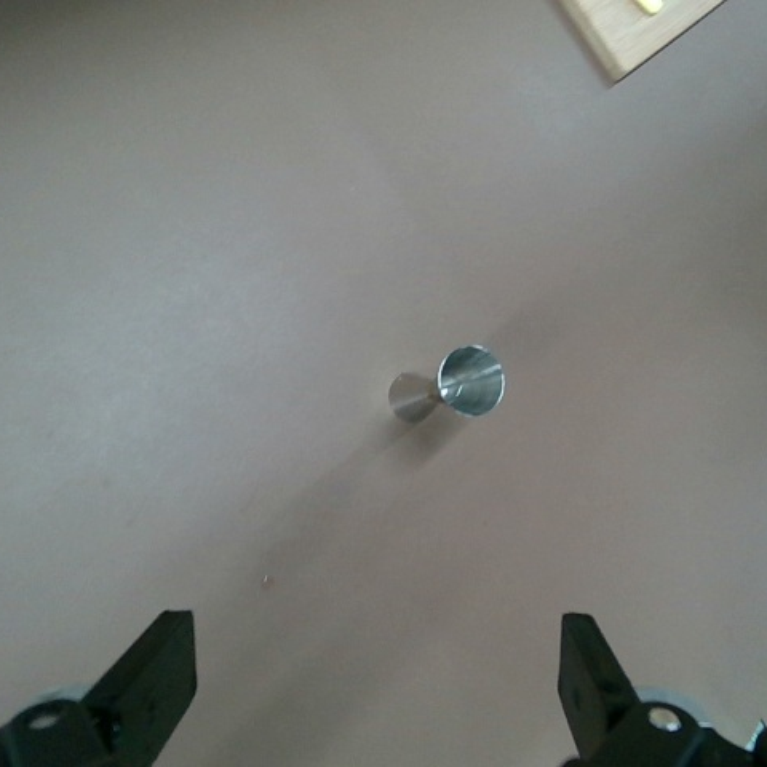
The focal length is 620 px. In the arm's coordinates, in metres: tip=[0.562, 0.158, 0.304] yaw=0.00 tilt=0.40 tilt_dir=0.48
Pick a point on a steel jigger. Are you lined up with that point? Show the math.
Steel jigger: pixel (449, 387)
Going straight down, the gripper lands at: (257, 514)
Error right in the picture ≈ 0.114 m
Error up in the picture ≈ 0.087 m
Picture right, in the arm's axes = (cos(yaw), sin(yaw)) = (cos(0.00), sin(0.00)) = (1.000, 0.000)
Picture up, in the arm's axes = (-sin(yaw), cos(yaw)) = (0.000, 1.000)
Move = error right * picture right + error up * picture up = 0.114 * (1.000, 0.000) + 0.087 * (0.000, 1.000) = (0.114, 0.087) m
Target = tip + move = (0.562, 0.158) + (0.114, 0.087) = (0.676, 0.245) m
Distance to move = sqrt(0.114^2 + 0.087^2) = 0.143 m
Lined up (within 0.02 m)? 0.143 >= 0.02, so no
